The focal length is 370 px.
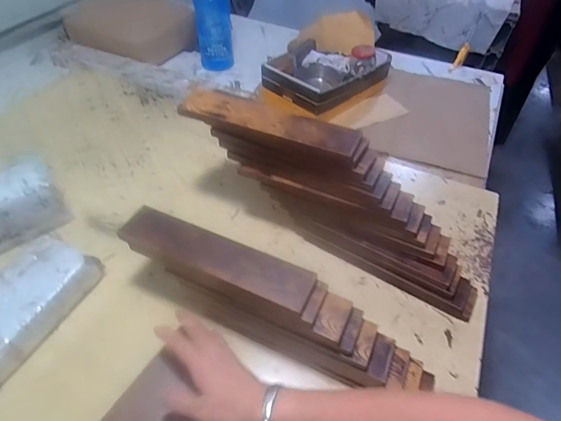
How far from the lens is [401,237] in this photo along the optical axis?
57.4cm

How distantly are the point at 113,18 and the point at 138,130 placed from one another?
1.905ft

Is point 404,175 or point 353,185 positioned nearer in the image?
point 353,185

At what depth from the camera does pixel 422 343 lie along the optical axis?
0.565 metres

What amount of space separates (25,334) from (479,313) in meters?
0.680

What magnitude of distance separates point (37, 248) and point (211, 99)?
1.217ft

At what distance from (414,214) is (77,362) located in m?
0.556

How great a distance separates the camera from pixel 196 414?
0.385 meters

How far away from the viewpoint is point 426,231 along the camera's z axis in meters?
0.584

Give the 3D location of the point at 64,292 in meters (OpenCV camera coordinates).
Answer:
(-0.326, 0.124, 0.560)

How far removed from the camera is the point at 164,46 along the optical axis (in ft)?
4.097

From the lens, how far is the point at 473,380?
52.9 cm

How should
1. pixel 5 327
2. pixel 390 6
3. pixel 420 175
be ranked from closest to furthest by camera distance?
pixel 5 327, pixel 420 175, pixel 390 6

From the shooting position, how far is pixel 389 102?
106.6 centimetres

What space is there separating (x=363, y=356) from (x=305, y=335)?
8.0 cm

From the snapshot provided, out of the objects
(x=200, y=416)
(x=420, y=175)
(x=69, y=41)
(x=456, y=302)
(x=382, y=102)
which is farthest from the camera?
(x=69, y=41)

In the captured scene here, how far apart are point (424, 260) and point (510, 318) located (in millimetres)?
1399

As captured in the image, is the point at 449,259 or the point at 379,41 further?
the point at 379,41

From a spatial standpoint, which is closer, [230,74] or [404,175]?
[404,175]

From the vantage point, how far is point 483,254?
0.682 m

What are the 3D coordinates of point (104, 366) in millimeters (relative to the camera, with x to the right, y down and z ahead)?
(-260, 231, 549)

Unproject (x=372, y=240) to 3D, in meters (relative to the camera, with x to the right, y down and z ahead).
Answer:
(0.150, 0.048, 0.601)

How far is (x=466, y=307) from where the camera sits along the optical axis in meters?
0.594
